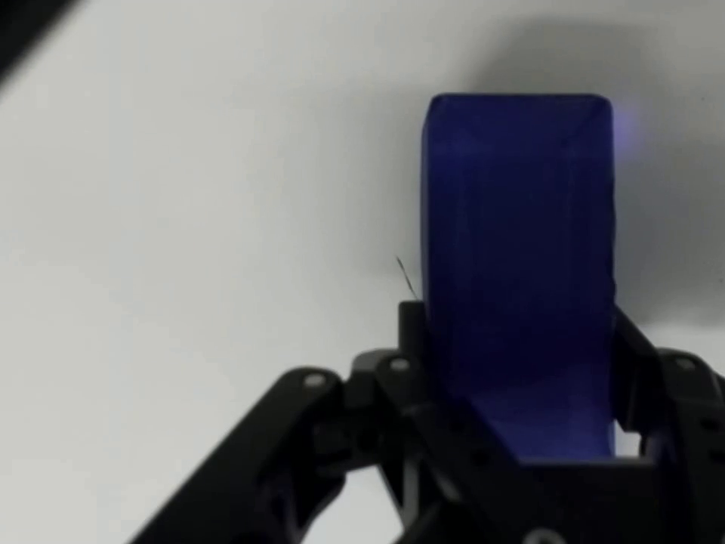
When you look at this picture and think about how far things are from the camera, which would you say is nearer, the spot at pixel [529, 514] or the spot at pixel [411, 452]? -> The spot at pixel [529, 514].
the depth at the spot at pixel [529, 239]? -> 13.7 cm.
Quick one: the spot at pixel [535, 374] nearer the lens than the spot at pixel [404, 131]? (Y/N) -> Y.
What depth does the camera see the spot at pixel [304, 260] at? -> 19.9 cm.
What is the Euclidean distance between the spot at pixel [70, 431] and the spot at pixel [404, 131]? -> 17.4 cm.
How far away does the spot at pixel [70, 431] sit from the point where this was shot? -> 22.7 cm.
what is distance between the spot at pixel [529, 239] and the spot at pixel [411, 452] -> 6.5 cm.
